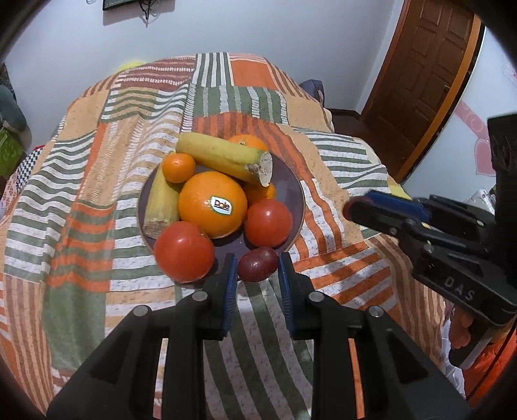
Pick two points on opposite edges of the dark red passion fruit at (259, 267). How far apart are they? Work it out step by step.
True size ≈ 2.3 cm
Edge pixels: (250, 250), (265, 279)
Size in the image = √((265 - 250)² + (279 - 250)²) = 33 px
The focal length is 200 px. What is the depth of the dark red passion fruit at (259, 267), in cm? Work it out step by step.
Depth = focal length × true size / size in the image = 200 × 2.3 / 33 = 13.9 cm
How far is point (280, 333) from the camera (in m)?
0.143
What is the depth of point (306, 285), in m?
0.089
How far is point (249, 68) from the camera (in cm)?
46.5
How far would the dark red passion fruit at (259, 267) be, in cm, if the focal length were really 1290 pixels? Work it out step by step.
Depth = focal length × true size / size in the image = 1290 × 2.3 / 33 = 89.9 cm
